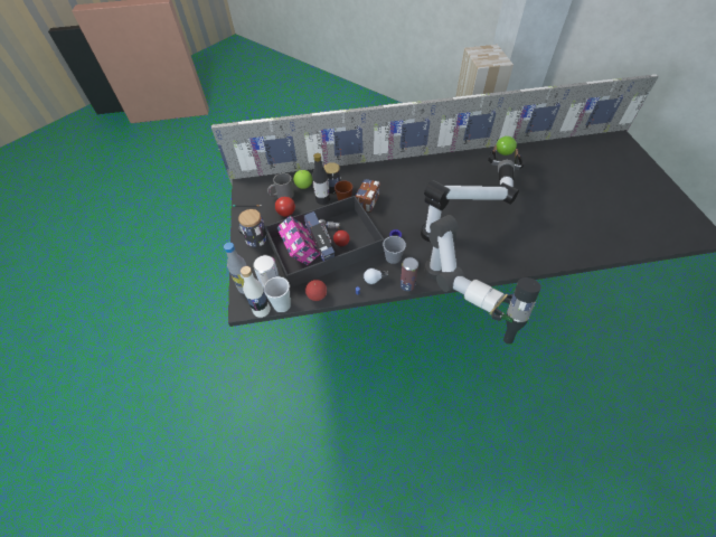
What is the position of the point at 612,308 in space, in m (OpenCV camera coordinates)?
(1.498, 0.234, 2.420)

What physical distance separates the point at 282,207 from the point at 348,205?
0.871 feet

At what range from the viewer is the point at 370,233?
1622mm

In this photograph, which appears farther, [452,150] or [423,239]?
[452,150]

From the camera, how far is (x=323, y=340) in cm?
233.7

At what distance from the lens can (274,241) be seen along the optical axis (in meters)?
1.618

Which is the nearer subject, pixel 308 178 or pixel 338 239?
pixel 338 239

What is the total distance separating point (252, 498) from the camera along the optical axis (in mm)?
1870

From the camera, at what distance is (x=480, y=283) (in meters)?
1.232

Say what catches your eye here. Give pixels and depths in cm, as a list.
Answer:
- can (265, 269): 140.2 cm
- bottle (520, 307): 112.8 cm
- mug (282, 189): 170.9 cm

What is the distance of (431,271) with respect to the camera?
1473 millimetres

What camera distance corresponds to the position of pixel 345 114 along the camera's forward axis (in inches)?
66.32

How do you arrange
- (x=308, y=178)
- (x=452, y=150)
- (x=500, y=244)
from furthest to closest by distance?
(x=452, y=150)
(x=308, y=178)
(x=500, y=244)

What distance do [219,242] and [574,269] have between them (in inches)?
85.43

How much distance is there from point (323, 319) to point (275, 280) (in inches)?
42.16

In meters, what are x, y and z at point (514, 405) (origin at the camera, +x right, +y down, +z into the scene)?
(0.795, 0.698, 2.093)

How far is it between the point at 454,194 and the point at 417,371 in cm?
112.5

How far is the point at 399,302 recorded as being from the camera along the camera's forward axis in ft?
8.127
